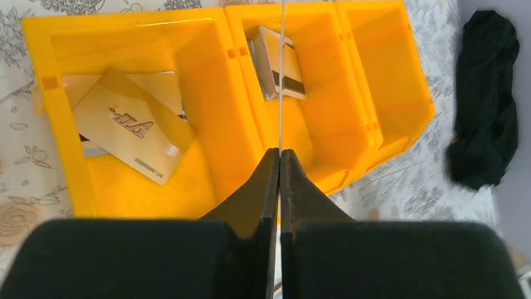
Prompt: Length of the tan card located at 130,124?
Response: 0.084m.

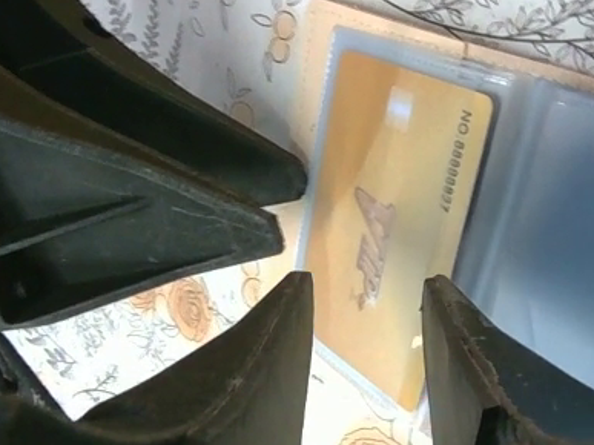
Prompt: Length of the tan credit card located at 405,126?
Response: 0.085m.

